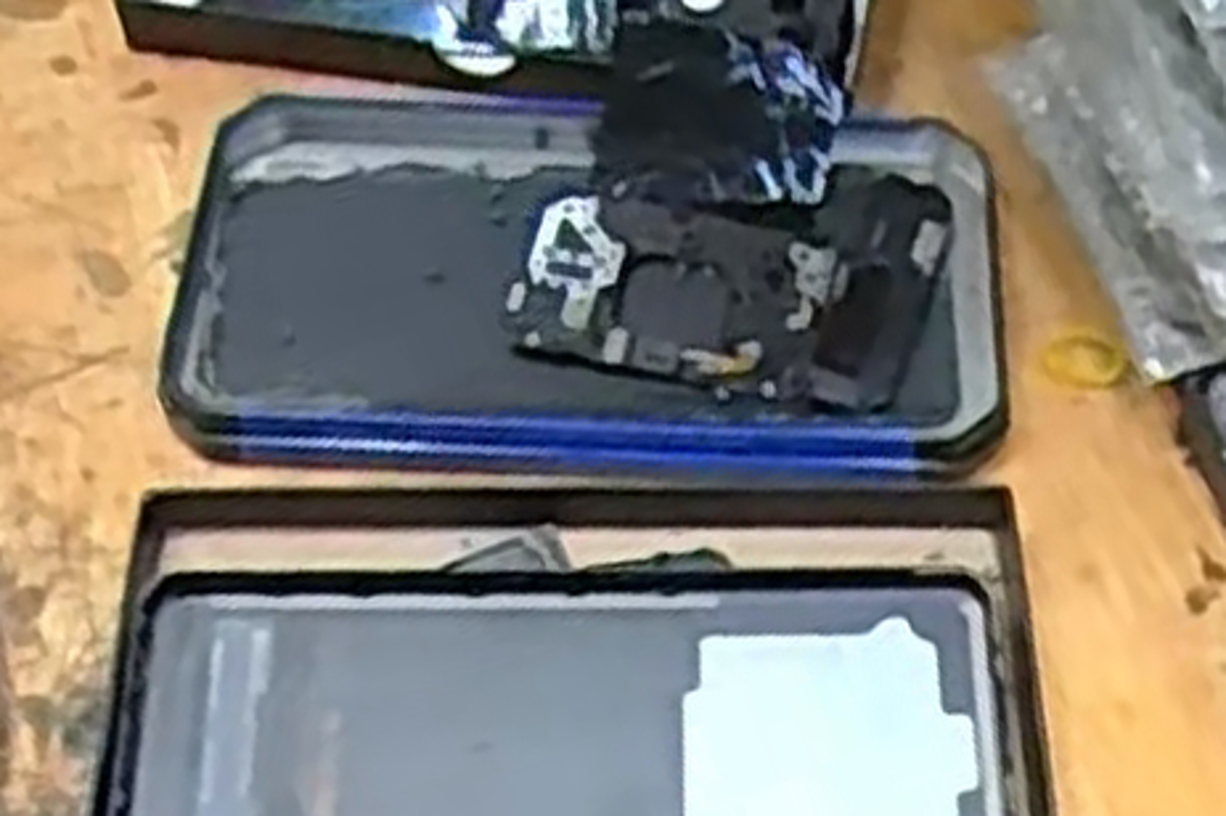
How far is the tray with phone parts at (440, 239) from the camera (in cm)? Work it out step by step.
Opposite edges: (177, 276), (1000, 297)
Real size ≈ 17.9 cm
Size in pixels = √((1000 − 177)² + (297 − 276)²) = 823 px
Focal length ≈ 2030 px
Distance = focal length × real size ÷ size in pixels = 2030 × 17.9 ÷ 823 = 44.2 cm
